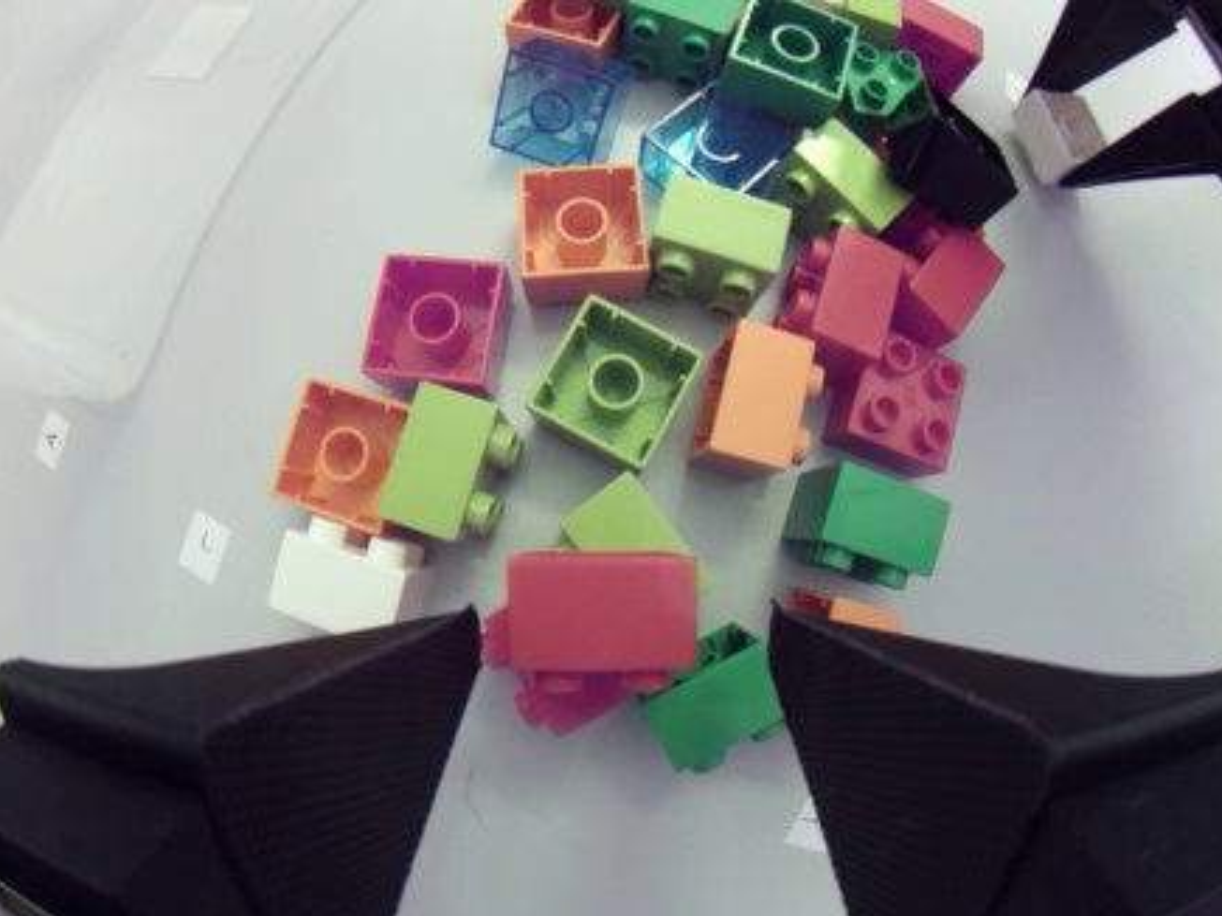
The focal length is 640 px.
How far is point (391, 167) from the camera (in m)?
0.174
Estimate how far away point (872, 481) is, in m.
0.140
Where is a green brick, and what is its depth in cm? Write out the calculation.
Pixel: (459, 439)
Edge pixels: (430, 535), (476, 397)
Apparent span = √((476 − 430)² + (535 − 397)²) = 145 px
True span ≈ 3.2 cm
Distance = focal length × true span / apparent span = 640 × 3.2 / 145 = 14.1 cm
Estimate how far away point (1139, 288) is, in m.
0.188
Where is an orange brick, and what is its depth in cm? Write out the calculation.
Pixel: (765, 377)
Edge pixels: (743, 473), (778, 328)
Apparent span = √((778 − 743)² + (473 − 328)²) = 149 px
True span ≈ 3.4 cm
Distance = focal length × true span / apparent span = 640 × 3.4 / 149 = 14.6 cm
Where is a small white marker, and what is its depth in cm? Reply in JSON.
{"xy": [209, 535], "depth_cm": 15.9}
